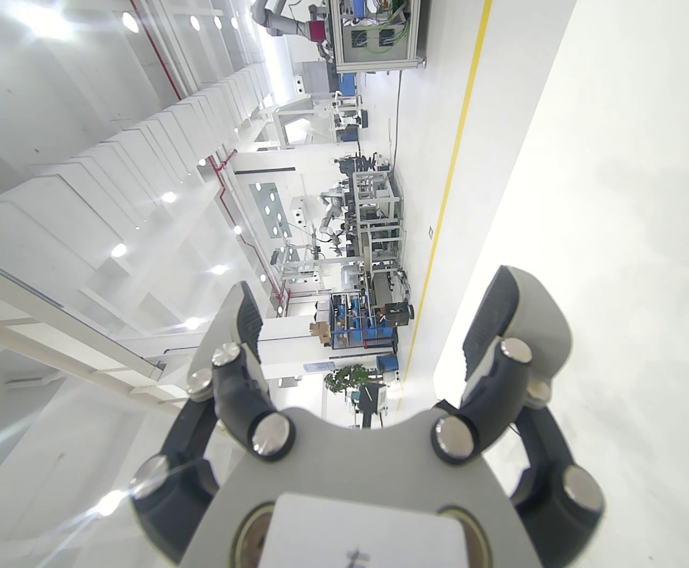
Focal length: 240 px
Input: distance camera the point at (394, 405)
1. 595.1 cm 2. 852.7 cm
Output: 1
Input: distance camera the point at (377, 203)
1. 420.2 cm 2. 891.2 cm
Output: 1
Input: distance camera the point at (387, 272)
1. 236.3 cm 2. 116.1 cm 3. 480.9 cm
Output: 3
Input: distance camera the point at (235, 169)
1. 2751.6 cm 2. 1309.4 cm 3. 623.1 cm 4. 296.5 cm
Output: 3
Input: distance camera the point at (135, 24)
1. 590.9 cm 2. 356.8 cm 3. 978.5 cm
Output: 2
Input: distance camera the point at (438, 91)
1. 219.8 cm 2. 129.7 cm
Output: 1
